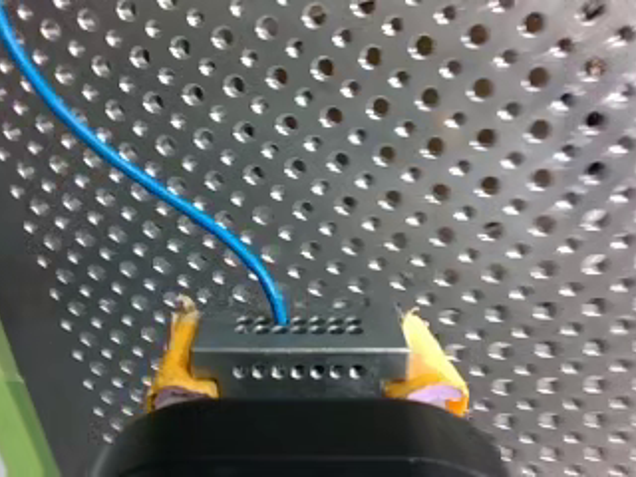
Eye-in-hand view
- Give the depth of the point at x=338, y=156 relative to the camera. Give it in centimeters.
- 27.0 centimeters or so.
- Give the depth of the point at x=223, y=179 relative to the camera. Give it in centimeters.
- 28.3 centimeters or so.
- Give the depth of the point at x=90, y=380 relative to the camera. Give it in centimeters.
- 34.7 centimeters or so.
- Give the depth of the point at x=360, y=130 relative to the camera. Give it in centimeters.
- 25.8 centimeters or so.
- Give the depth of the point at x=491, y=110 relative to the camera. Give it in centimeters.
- 24.4 centimeters or so.
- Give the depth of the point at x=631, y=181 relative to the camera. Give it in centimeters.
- 24.4 centimeters or so.
